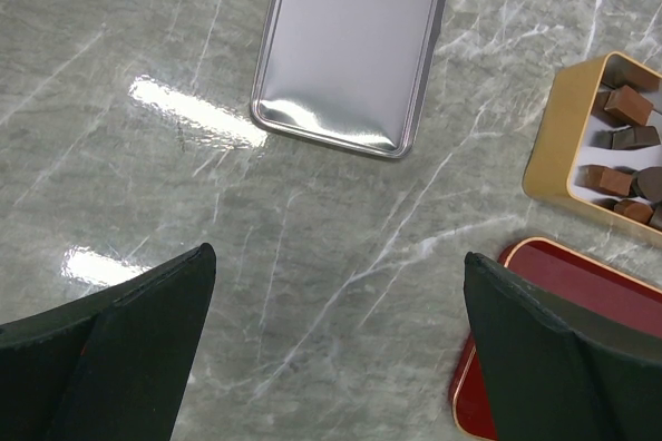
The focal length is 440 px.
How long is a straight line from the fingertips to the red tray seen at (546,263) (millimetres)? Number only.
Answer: 279
